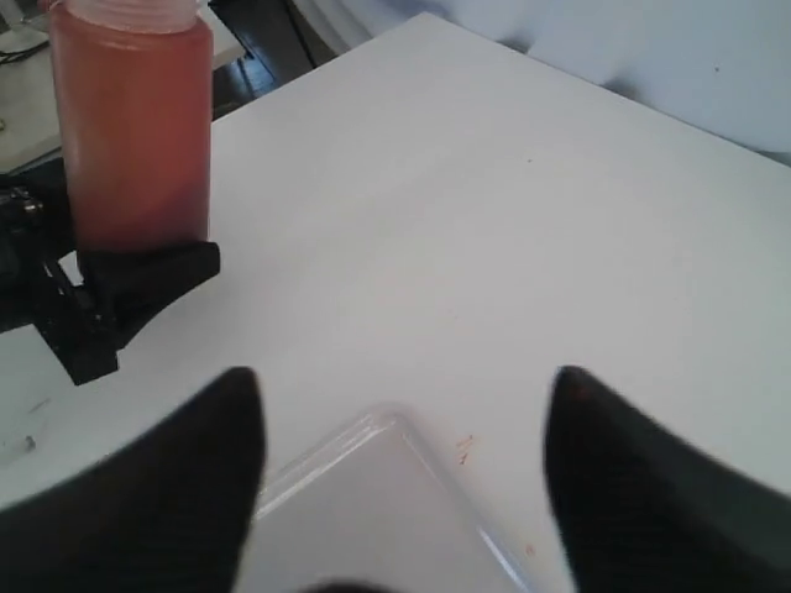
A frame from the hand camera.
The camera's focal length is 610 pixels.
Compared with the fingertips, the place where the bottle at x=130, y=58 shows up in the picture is higher.
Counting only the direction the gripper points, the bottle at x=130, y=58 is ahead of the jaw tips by 12 cm.
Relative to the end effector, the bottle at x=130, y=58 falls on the left.
